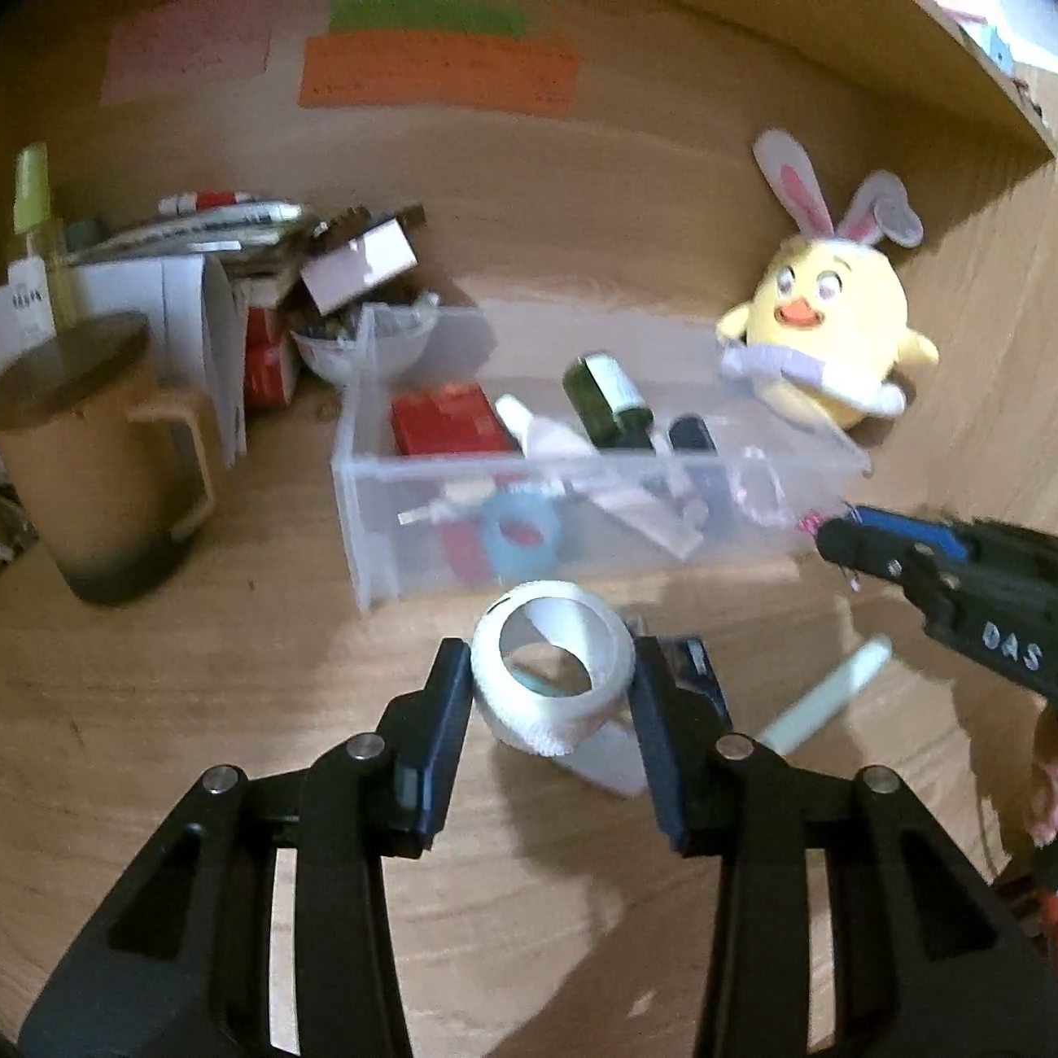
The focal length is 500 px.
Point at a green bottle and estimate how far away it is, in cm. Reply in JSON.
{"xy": [603, 395], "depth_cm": 28.8}
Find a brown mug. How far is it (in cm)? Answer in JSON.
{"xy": [124, 523], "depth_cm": 15.5}
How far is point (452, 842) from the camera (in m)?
0.141
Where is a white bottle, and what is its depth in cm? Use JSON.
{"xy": [544, 439], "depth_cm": 29.2}
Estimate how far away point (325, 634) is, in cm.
19.2
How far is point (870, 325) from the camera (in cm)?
31.9
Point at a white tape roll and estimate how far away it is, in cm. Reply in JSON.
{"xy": [540, 611], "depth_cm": 12.3}
